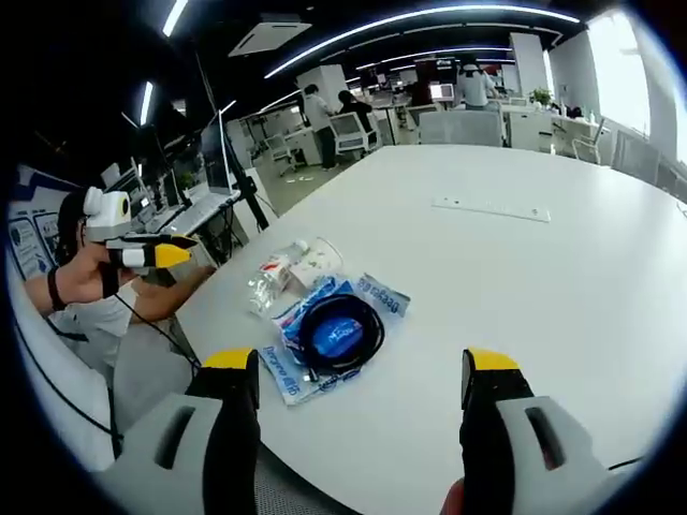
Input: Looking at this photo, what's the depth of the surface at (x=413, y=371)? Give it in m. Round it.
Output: 0.24 metres, roughly.
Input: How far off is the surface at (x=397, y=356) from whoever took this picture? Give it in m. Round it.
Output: Close to 0.26 metres.
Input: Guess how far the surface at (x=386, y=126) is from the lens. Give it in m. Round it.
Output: Estimated at 3.44 metres.
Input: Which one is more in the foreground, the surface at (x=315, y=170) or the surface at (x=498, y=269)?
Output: It's the surface at (x=498, y=269).
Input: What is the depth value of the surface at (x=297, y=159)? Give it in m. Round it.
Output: Maybe 4.32 metres.
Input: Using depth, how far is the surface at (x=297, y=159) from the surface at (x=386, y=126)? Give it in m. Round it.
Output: 1.95 metres or so.
